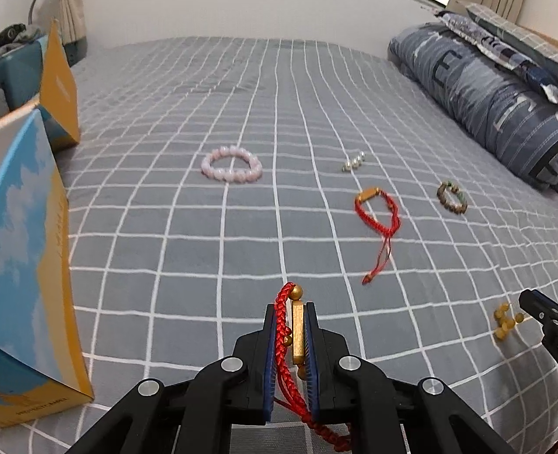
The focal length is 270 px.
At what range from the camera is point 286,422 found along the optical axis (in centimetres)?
12.4

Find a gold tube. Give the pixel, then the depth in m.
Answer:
(297, 334), 0.101 m

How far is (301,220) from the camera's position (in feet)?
0.817

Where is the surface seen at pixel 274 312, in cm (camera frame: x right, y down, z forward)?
(-0.2, 3.6, 10.9)

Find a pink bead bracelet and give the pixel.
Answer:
[232,165]

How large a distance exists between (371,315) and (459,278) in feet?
0.392

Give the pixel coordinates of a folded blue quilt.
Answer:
[509,103]

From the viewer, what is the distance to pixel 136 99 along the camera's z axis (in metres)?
0.501

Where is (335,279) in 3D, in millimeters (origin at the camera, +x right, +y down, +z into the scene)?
(45, 41, 206)

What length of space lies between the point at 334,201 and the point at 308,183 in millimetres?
38

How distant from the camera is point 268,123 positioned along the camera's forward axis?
0.420 m

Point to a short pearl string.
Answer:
(354, 162)

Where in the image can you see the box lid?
(59, 89)

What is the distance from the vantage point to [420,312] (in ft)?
0.623

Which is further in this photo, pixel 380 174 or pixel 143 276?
pixel 380 174

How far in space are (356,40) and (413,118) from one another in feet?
2.123

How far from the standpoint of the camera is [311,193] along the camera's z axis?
0.917 ft

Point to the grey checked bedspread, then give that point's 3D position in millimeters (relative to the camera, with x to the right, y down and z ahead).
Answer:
(203, 247), at (-62, 16, 215)

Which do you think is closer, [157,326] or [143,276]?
[157,326]

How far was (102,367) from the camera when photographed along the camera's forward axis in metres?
0.135

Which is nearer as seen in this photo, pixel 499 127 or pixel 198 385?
pixel 198 385

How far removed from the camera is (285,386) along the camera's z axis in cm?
9.6

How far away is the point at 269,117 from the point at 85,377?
44.5 centimetres
